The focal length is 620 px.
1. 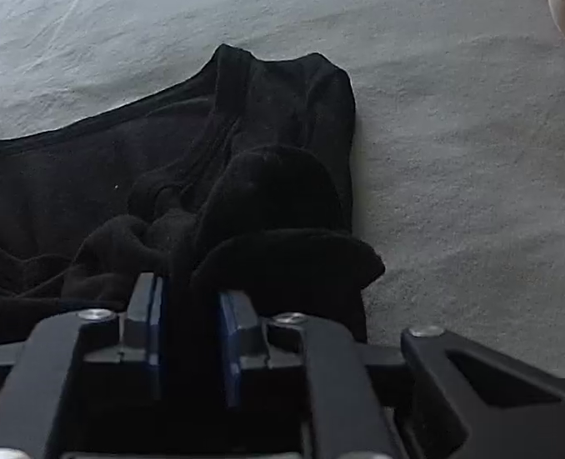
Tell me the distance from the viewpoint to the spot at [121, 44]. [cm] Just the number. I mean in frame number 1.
39.9
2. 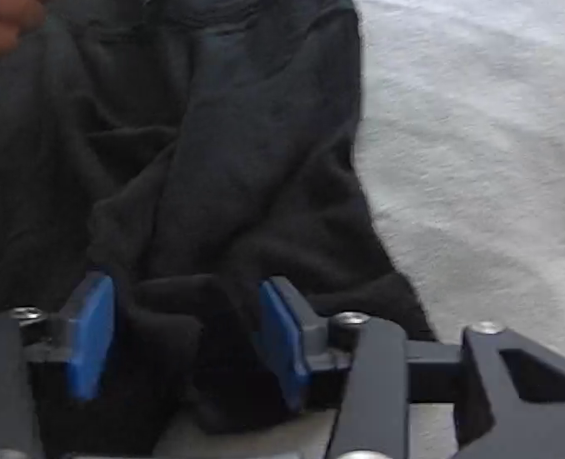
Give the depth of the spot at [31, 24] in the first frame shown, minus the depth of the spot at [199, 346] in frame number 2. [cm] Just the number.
32.0
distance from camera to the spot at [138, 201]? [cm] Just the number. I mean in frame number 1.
25.2
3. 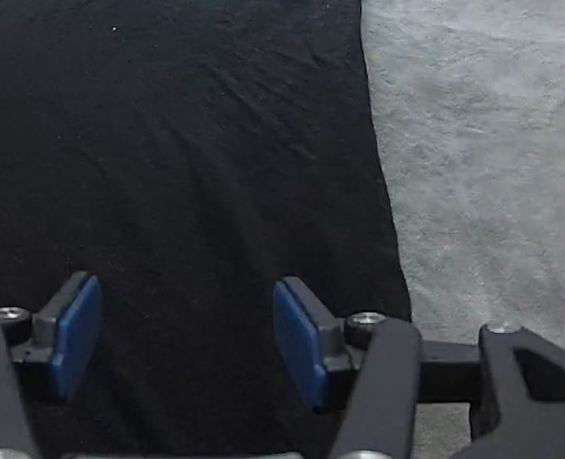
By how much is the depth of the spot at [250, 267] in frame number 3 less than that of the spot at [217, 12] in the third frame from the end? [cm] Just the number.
17.9
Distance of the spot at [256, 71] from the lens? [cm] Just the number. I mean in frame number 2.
27.9
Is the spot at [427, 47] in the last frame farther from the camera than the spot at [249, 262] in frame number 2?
Yes.
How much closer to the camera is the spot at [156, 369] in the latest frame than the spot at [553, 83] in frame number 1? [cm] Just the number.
6.3
